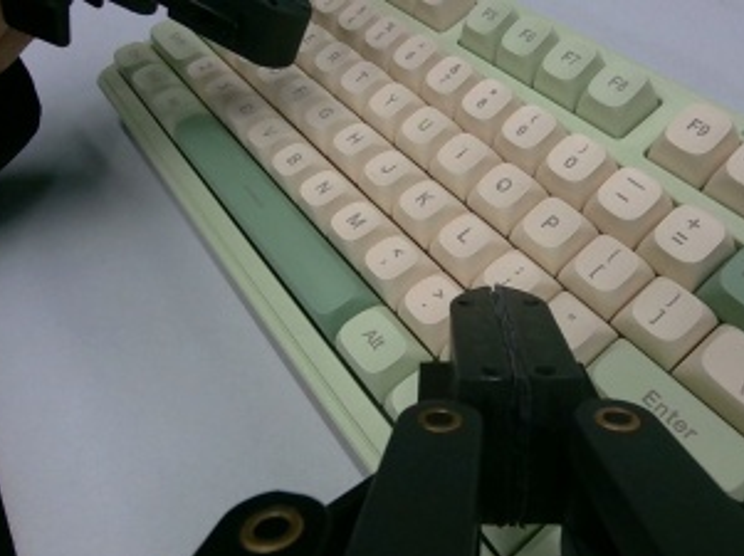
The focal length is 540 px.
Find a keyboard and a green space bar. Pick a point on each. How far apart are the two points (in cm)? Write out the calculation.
Keyboard: at (463, 154), depth ≈ 16.3 cm
Green space bar: at (325, 285), depth ≈ 15.1 cm
Difference across the image ≈ 5.6 cm
Depth difference = 16.3 − 15.1 = 1.2 cm
Straight-line distance = √(difference across the image² + depth difference²) = √(5.6² + 1.2²) = 5.7 cm
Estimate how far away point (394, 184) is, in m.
0.163
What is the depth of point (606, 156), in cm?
14.6
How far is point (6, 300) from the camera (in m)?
0.208
